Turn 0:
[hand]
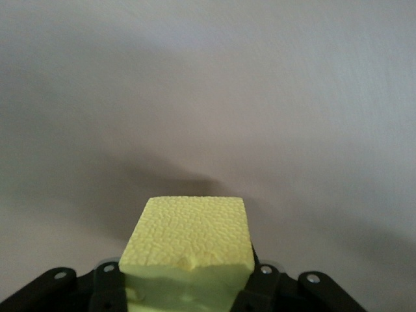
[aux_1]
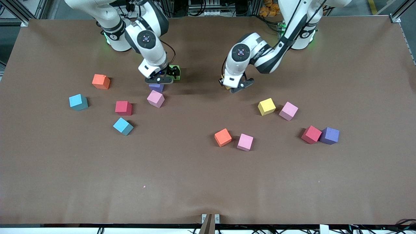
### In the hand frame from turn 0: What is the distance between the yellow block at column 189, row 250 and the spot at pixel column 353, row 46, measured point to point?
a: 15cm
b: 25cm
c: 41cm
a: 15cm

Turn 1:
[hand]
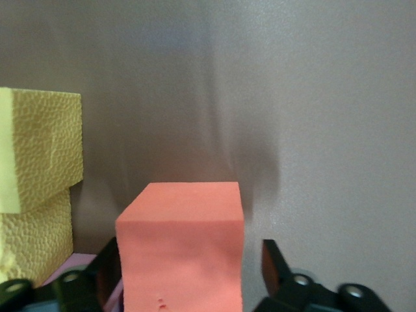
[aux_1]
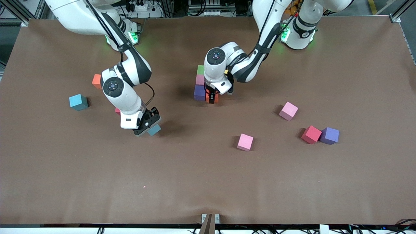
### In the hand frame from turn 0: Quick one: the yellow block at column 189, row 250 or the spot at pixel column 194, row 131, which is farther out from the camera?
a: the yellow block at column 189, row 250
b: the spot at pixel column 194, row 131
b: the spot at pixel column 194, row 131

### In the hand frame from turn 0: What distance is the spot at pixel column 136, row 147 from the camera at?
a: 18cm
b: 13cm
a: 18cm

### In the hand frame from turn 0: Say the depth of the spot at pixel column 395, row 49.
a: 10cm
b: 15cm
b: 15cm

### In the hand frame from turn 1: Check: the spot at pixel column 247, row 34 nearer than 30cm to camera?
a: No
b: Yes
b: Yes

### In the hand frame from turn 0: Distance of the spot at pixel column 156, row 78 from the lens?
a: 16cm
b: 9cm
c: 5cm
a: 16cm

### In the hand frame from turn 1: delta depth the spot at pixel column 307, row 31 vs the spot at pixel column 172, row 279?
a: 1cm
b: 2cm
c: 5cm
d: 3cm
d: 3cm

